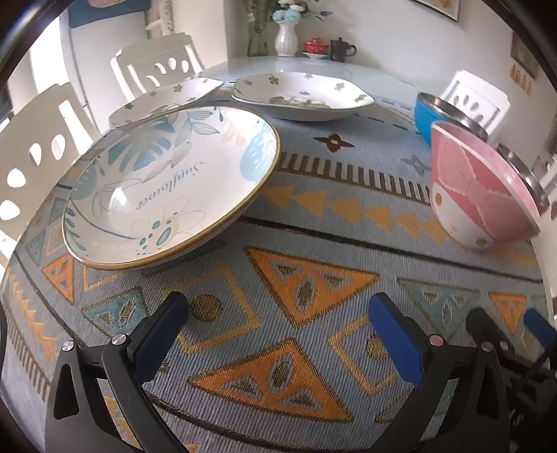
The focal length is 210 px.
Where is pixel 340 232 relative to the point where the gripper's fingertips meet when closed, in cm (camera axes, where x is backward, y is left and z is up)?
(-0.8, -4.3, 3.5)

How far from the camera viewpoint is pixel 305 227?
141mm

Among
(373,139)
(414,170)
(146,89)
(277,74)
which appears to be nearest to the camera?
(414,170)

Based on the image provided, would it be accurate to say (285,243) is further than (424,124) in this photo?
No

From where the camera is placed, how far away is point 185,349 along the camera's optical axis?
0.094 metres

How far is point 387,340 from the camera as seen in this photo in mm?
80

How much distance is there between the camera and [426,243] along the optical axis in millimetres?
132

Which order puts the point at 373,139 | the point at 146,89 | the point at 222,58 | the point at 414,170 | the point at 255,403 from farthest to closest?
the point at 222,58 → the point at 146,89 → the point at 373,139 → the point at 414,170 → the point at 255,403

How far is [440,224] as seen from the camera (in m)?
0.142

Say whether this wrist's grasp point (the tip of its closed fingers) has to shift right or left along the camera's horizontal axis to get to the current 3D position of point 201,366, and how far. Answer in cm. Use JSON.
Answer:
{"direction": "left", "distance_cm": 3.8}

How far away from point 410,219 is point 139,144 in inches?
10.91

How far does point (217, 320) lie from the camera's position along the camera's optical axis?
10.5cm

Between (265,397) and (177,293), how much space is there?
69 millimetres

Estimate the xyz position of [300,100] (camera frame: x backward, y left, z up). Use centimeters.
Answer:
(-26.5, -3.5, 19.1)

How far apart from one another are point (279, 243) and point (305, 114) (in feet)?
0.483

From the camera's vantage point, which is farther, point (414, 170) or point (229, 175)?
point (414, 170)

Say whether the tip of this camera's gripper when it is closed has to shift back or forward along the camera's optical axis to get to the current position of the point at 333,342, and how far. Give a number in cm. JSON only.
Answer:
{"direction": "back", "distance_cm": 3.3}

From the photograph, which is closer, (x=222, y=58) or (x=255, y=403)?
(x=255, y=403)

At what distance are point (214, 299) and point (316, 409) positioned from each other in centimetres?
8.1

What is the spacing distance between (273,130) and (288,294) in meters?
0.122

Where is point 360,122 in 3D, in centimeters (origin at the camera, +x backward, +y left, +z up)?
(-24.3, -11.2, 14.7)

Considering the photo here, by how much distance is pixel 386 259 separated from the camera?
0.412ft

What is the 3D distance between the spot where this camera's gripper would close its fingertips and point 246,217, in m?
0.051

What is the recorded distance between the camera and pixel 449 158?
9.9 cm

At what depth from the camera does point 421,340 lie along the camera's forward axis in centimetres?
6.0

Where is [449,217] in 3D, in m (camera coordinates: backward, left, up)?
(-0.126, -0.135, 0.012)

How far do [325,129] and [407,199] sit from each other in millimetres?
125
